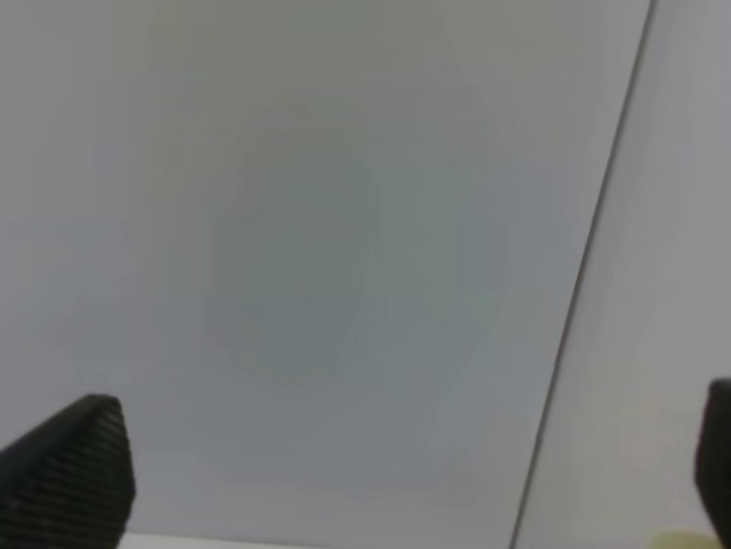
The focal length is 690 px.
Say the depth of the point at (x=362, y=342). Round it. 42 centimeters
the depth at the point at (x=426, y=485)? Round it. 46 centimeters
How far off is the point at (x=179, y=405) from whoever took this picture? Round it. 43 centimeters
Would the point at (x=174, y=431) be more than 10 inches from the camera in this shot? yes
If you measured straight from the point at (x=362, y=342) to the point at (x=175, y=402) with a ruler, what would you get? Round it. 12 centimeters
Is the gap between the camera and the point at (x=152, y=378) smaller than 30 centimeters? no
